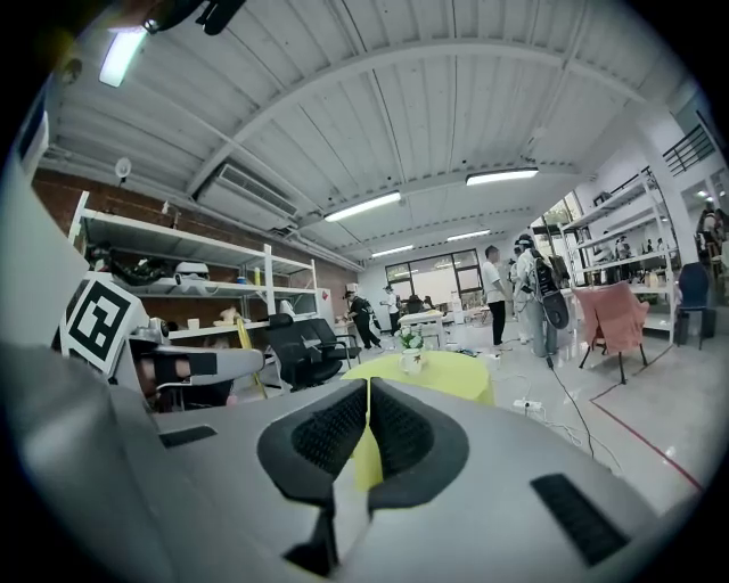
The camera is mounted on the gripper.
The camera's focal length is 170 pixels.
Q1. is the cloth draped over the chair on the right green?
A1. No, the cloth on that chair is pinkish red.

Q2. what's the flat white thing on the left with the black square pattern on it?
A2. A printed fiducial marker

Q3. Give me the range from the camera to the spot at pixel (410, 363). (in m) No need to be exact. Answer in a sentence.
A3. The spot at pixel (410, 363) is at a depth of 0.7 meters.

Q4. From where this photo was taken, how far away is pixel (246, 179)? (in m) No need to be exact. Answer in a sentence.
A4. Seen from the camera, pixel (246, 179) lies at a depth of 1.7 meters.

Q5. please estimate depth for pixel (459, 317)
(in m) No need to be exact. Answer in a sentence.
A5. The range from the camera to pixel (459, 317) is 5.5 meters.

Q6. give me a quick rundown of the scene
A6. It's a wide fisheye view of a bright workshop with a white ceiling and strip lights, with a dark gripper in the foreground. White shelving units line both sides, with black office chairs on the left and a round yellow-green table in the middle. Several people are standing further back, and cables run across the pale floor on the right.

